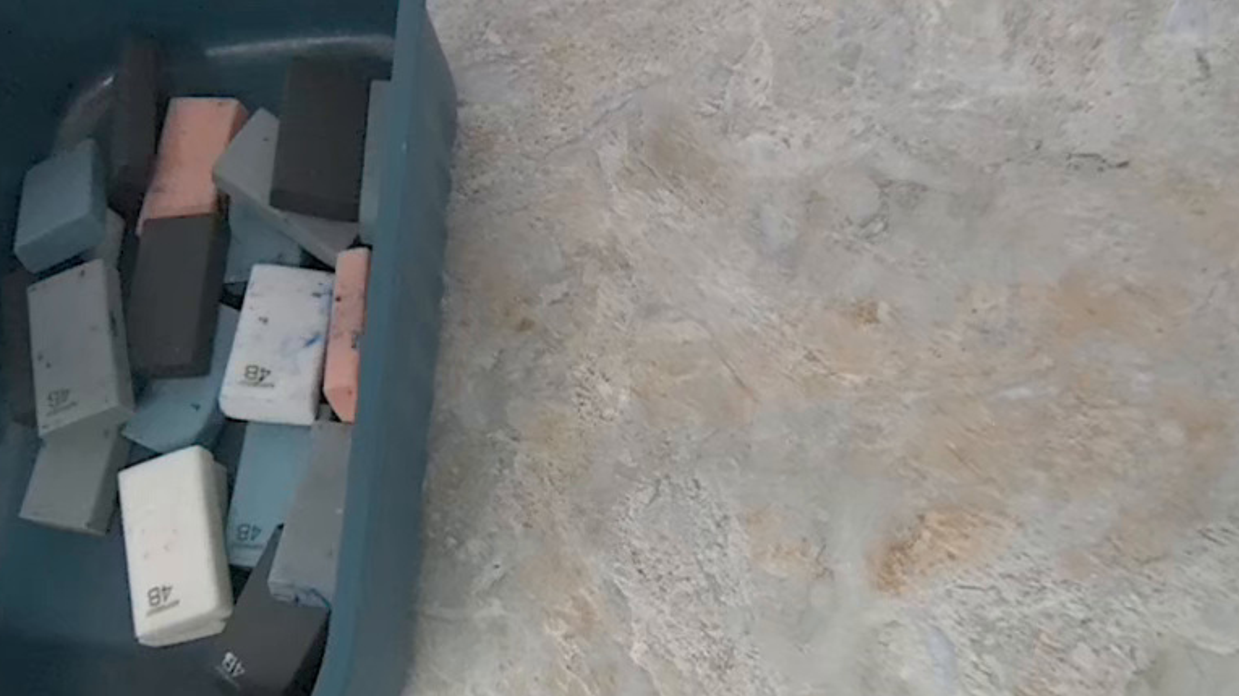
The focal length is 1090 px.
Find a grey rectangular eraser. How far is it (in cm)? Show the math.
Location: (310, 515)
Endpoints: (300, 600), (324, 422)
Apparent size = √((324 - 300)² + (600 - 422)²) = 180 px
Actual size ≈ 4.4 cm
Depth = focal length × actual size / apparent size = 1090 × 4.4 / 180 = 26.6 cm
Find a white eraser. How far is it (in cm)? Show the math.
Location: (169, 489)
Endpoints: (166, 453), (189, 639)
Apparent size = √((189 - 166)² + (639 - 453)²) = 187 px
Actual size ≈ 4.7 cm
Depth = focal length × actual size / apparent size = 1090 × 4.7 / 187 = 27.4 cm
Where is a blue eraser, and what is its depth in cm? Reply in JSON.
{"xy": [60, 212], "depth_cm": 32.2}
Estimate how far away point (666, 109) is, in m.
0.320
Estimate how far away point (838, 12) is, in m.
0.316
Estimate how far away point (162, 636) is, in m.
0.287
